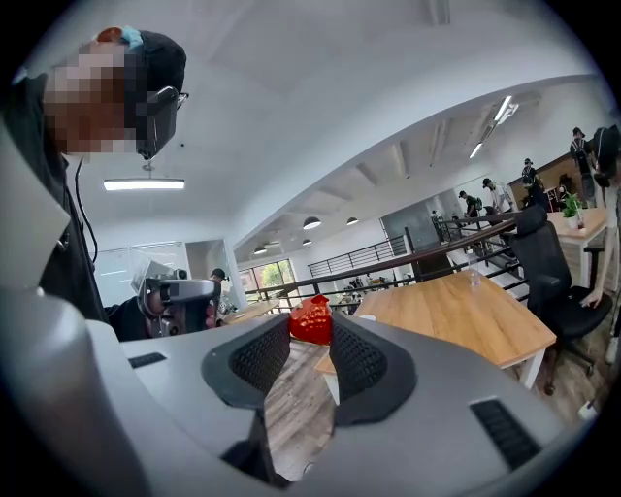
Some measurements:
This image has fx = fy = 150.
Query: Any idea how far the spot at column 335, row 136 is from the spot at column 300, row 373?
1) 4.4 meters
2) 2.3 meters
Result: 2
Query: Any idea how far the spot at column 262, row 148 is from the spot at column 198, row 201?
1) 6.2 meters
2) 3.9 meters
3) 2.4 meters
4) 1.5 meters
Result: 4
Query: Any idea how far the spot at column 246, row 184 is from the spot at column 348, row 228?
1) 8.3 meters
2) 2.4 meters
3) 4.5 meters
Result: 3
